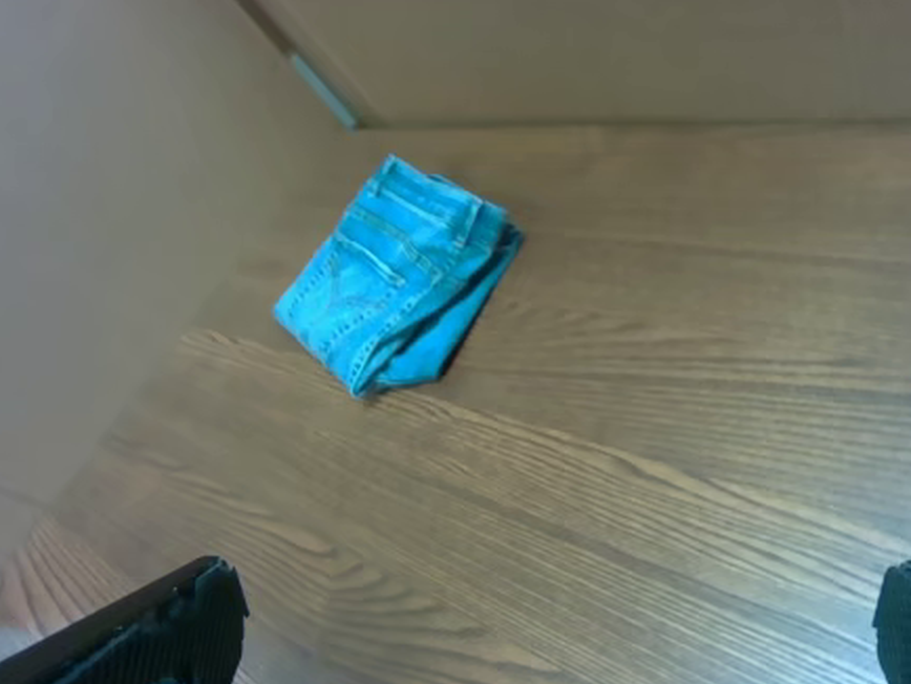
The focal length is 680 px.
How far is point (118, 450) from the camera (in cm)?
83.9
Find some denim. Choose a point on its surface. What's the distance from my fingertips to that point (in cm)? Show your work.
Where the fingertips would meet: pixel (557, 597), depth: about 9.5 cm
Denim: pixel (380, 305), depth: about 70.9 cm
Forward = object depth - fingertip depth = 70.9 - 9.5 = 61.4 cm
Right of the fingertips: about -18.5 cm
Down from the fingertips: about -7.9 cm
Total distance = sqrt(forward^2 + right^2 + down^2) = sqrt(61.4^2 + (-18.5)^2 + (-7.9)^2) = 64.6 cm
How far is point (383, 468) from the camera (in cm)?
63.9
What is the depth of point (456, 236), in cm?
69.1
